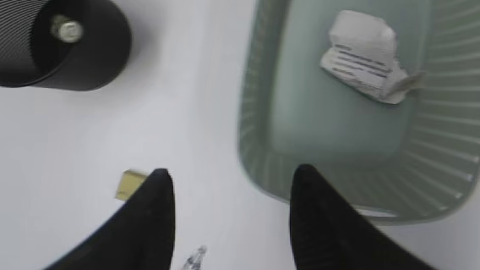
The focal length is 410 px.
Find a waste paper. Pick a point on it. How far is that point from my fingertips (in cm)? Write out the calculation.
Where the fingertips would meet: at (235, 199), depth ≈ 12.1 cm
Waste paper: at (364, 56), depth ≈ 30.3 cm
Forward = object depth − fingertip depth = 30.3 − 12.1 = 18.2 cm
Right of the fingertips ≈ 9.3 cm
Down from the fingertips ≈ -6.7 cm
Straight-line distance = √(forward² + right² + down²) = √(18.2² + 9.3² + (-6.7)²) = 21.5 cm
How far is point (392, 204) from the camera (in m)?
0.266
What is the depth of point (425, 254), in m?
0.333
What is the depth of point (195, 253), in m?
0.333
